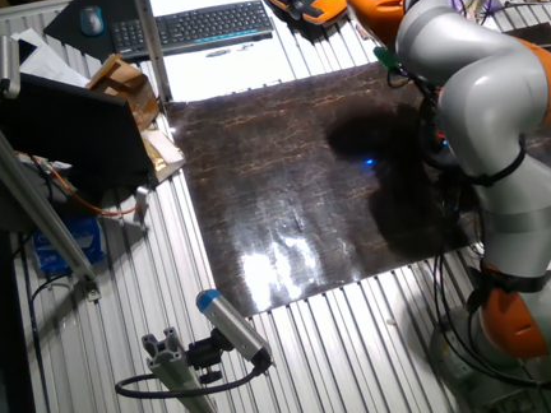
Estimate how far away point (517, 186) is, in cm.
91.0
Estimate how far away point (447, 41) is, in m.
0.998
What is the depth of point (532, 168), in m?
0.913
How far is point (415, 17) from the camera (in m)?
1.047
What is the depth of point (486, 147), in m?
0.888
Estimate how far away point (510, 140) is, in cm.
89.5
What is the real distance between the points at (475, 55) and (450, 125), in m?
0.164
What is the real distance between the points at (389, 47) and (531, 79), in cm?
45.2
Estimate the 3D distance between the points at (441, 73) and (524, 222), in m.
0.297
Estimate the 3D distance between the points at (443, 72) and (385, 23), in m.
0.220
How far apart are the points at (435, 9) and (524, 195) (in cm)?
37.5
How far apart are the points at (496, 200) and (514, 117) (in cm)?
14.0
